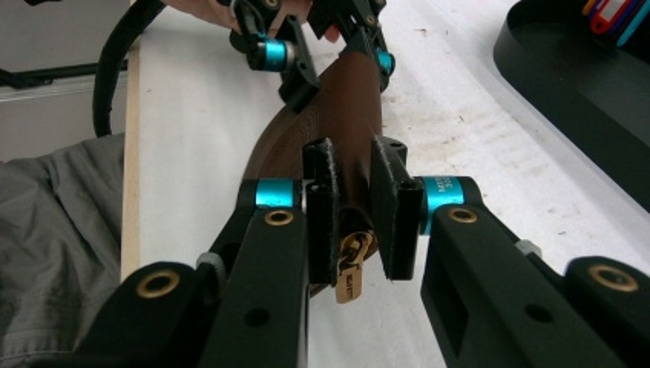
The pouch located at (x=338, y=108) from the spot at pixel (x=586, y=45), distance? 31.1 centimetres
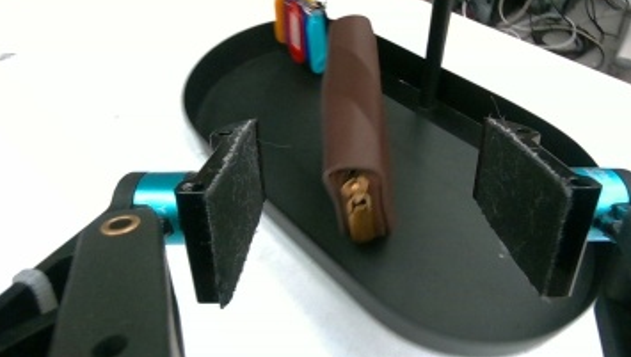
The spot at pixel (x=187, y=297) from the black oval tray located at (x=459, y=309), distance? 14.2 centimetres
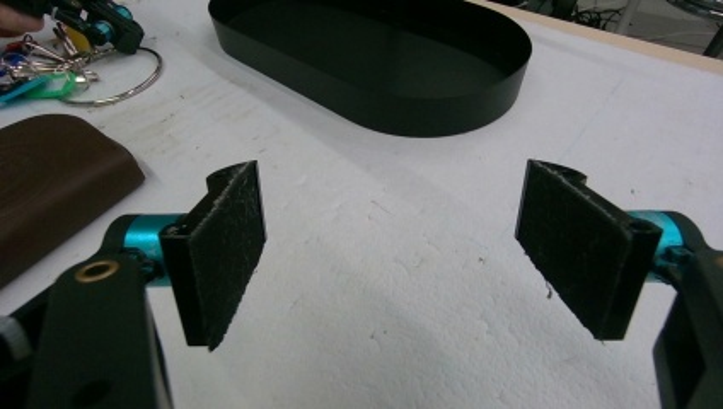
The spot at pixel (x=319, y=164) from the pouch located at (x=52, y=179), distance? 13.8 centimetres
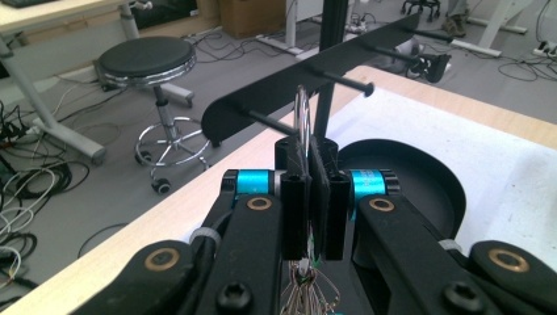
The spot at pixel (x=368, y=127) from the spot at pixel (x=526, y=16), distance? 305.0 centimetres
